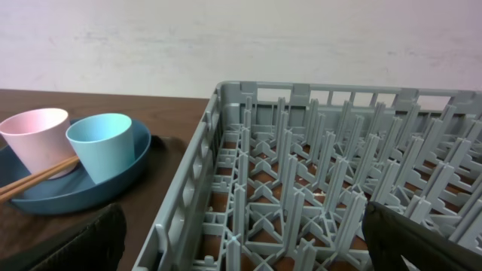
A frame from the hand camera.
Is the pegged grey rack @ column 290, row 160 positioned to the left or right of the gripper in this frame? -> Right
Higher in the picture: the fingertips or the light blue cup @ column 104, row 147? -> The light blue cup @ column 104, row 147
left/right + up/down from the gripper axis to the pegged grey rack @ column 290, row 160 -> 5.5 centimeters to the right; 6.4 centimeters down
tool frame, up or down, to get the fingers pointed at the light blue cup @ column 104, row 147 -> Down
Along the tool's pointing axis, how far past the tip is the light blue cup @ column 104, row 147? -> 18.1 centimeters
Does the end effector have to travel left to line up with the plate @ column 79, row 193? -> Yes
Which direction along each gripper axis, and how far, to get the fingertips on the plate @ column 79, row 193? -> 18.1 centimeters to the left; 10.3 centimeters down; 14.8 centimeters forward
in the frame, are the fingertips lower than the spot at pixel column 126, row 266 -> No
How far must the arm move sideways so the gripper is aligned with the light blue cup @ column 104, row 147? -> 15.9 centimeters to the left
